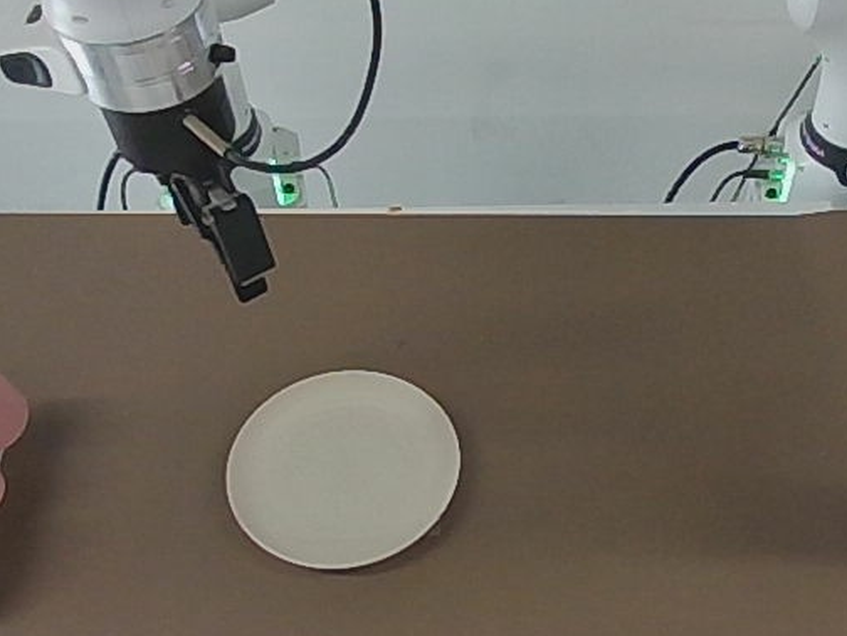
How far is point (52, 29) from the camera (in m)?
0.56
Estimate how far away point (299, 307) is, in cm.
115.8
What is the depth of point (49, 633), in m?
0.93
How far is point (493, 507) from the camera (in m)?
1.01
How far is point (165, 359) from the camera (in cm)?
111.0
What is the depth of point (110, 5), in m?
0.53
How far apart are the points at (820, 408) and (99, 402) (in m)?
0.76
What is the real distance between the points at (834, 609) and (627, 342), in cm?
36.1
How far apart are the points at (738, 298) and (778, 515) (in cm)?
28.4
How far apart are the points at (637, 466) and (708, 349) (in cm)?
17.7
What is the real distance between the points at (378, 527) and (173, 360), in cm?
31.5
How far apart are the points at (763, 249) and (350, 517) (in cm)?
58.4
